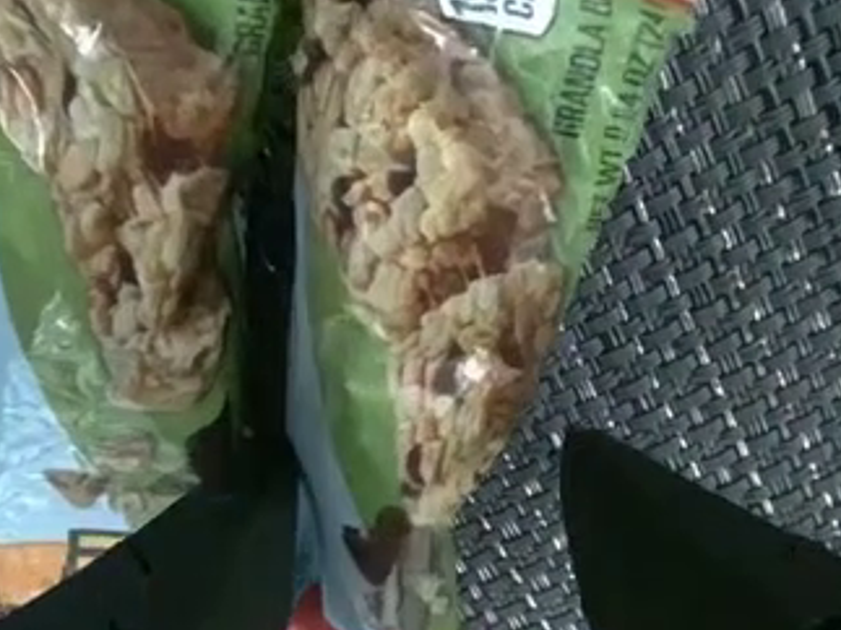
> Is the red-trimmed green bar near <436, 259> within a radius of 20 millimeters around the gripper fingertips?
No.
